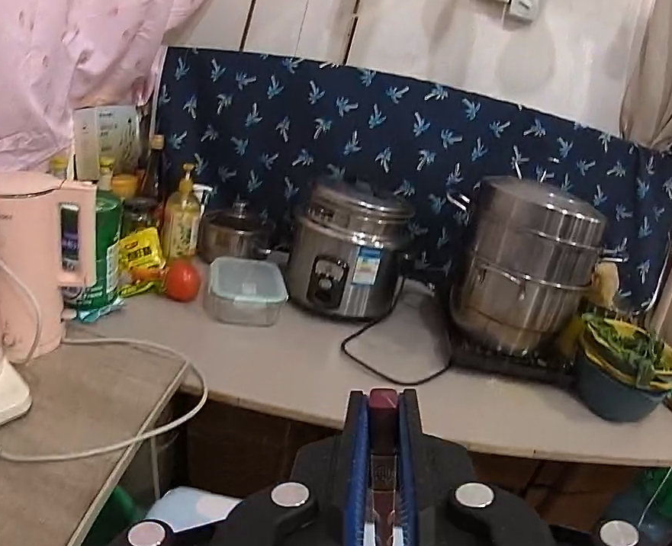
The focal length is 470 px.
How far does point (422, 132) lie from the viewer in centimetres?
109.5

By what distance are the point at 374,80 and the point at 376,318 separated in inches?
22.27

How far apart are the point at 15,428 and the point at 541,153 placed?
1210mm

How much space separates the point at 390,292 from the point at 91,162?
2.406 ft

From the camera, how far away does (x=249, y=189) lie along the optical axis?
1219 mm

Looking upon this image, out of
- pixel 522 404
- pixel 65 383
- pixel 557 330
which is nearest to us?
pixel 65 383

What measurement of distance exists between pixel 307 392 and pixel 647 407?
26.30 inches

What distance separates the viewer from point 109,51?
0.853 meters

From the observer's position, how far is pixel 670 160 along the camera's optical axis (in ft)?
3.360

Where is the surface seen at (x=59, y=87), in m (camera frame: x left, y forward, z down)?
(0.550, 0.751, -0.360)

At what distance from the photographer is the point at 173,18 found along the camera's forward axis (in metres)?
0.987

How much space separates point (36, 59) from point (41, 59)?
1.9 cm

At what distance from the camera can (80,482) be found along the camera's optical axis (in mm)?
416

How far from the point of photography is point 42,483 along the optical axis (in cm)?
39.4

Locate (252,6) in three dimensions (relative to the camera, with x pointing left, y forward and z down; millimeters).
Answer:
(242, 1123, -725)

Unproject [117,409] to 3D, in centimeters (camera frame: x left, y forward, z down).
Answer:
(28.5, 54.2, 17.2)

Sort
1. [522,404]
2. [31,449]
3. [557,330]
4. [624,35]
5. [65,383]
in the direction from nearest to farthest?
[31,449] < [65,383] < [522,404] < [557,330] < [624,35]

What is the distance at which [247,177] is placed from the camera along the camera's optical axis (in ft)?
3.951

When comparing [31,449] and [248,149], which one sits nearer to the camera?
[31,449]

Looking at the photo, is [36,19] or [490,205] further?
[490,205]

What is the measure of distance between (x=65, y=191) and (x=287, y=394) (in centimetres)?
44.6

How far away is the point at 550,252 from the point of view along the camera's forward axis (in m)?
0.787

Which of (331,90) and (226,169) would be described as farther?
(226,169)
